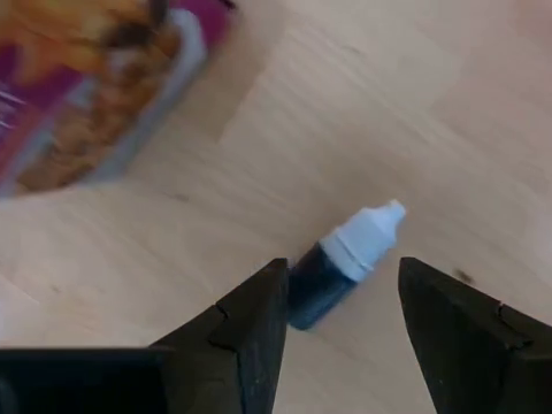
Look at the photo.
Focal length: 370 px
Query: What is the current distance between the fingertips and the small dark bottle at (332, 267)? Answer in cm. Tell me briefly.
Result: About 0.8 cm straight-line.
